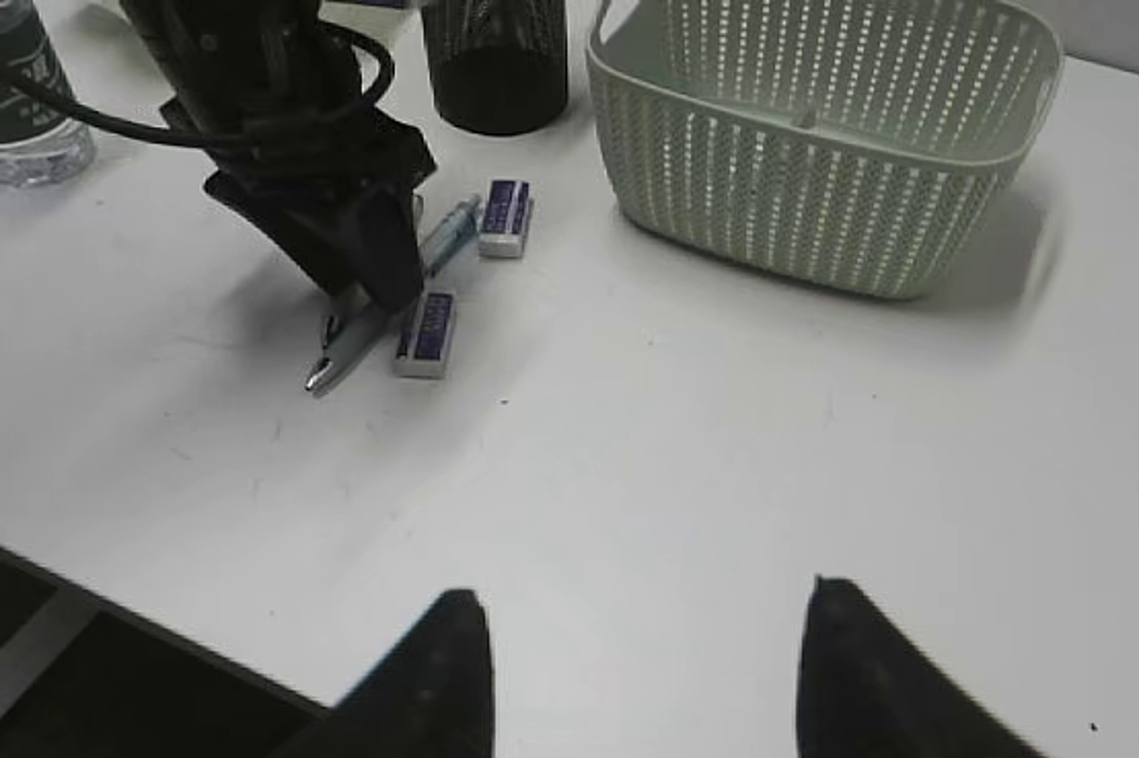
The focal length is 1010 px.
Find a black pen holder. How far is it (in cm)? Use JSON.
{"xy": [496, 62], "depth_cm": 53.3}
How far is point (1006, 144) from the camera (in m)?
0.487
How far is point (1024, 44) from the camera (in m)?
0.488
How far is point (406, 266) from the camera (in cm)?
42.6
